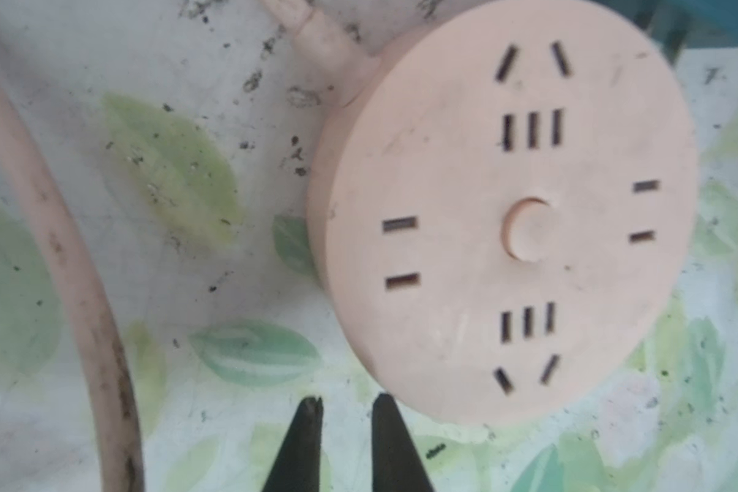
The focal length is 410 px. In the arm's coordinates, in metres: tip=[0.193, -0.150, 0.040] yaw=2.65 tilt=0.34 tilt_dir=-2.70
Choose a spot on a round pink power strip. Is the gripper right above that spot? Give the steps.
Round pink power strip: at (504, 179)
Going straight down, the gripper lands at: (330, 346)
Gap right in the image ≈ 0.036 m
Gap up in the image ≈ 0.052 m
Image right, in the arm's axes = (cos(yaw), sin(yaw)) = (cos(2.65), sin(2.65)) = (-0.882, 0.472)
Image up, in the arm's axes = (-sin(yaw), cos(yaw)) = (-0.472, -0.882)
Move = gap right * image right + gap up * image up = 0.036 * (-0.882, 0.472) + 0.052 * (-0.472, -0.882) = (-0.056, -0.029) m
New position = tip + move = (0.193, -0.150) + (-0.056, -0.029) = (0.137, -0.179) m
Distance to move = sqrt((-0.056)^2 + (-0.029)^2) = 0.063 m
Lined up (within 0.02 m)? 0.063 >= 0.02, so no
